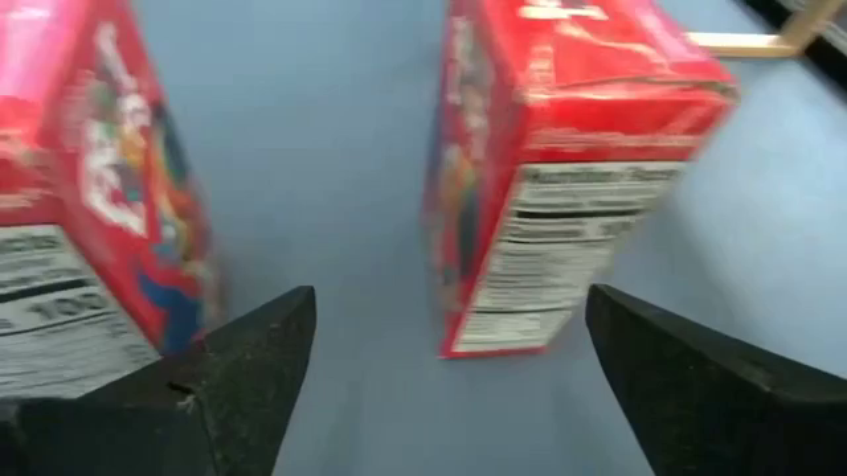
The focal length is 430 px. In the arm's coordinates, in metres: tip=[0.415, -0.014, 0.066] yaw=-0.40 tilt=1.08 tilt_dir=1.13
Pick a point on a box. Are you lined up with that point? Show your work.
Box: at (586, 99)
Where the gripper would land if lowered straight down: (433, 405)
Offset right in the picture ~ 0.013 m
Offset up in the picture ~ 0.005 m
Picture right, in the arm's axes = (cos(yaw), sin(yaw)) = (cos(-0.40), sin(-0.40)) = (0.921, -0.389)
Picture up, in the arm's axes = (-sin(yaw), cos(yaw)) = (0.389, 0.921)
Move = offset right * picture right + offset up * picture up = 0.013 * (0.921, -0.389) + 0.005 * (0.389, 0.921) = (0.014, 0.000) m
Target = tip + move = (0.415, -0.014) + (0.014, 0.000) = (0.429, -0.014) m
Length of the move = sqrt(0.014**2 + 0.000**2) = 0.014 m
Lined up (within 0.02 m)? 0.014 < 0.02, so yes
